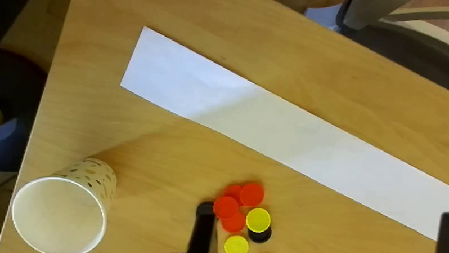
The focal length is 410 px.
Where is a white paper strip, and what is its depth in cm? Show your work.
Position in the image: (282, 135)
Edge pixels: (325, 185), (351, 135)
Size in pixels = √((351 - 325)² + (185 - 135)²) = 56 px
True size ≈ 7.2 cm
Depth = focal length × true size / size in pixels = 410 × 7.2 / 56 = 52.7 cm
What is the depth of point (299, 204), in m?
0.543
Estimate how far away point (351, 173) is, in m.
0.535
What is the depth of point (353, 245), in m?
0.569
